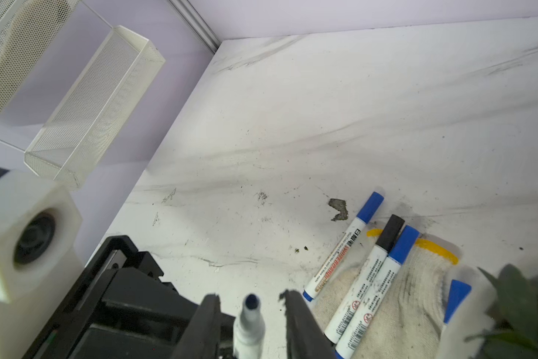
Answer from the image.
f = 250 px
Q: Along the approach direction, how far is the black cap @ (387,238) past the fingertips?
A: 5.0 inches
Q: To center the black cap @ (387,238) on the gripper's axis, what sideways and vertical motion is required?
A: Right: 5.5 inches and down: 3.4 inches
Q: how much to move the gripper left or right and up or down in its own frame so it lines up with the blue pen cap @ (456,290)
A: Right: 6.9 inches and down: 3.7 inches
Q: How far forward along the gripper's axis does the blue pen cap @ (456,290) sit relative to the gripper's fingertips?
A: 3.0 inches
